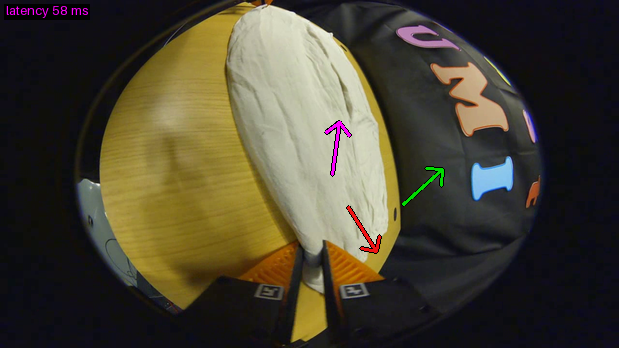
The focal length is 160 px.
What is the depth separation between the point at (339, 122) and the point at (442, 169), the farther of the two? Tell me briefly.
9.1 inches.
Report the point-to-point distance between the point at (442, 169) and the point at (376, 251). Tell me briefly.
roughly 17.0 inches
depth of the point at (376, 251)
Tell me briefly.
Approximately 12.8 inches.
